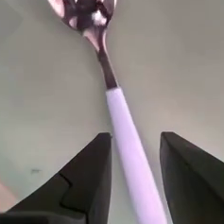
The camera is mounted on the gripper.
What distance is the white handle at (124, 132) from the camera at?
0.152 m
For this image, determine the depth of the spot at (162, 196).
0.166 m
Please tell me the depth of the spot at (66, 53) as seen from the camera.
0.144 m
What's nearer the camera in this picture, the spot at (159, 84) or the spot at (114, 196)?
the spot at (159, 84)
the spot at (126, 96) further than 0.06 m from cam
yes
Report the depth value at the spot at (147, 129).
0.160 m
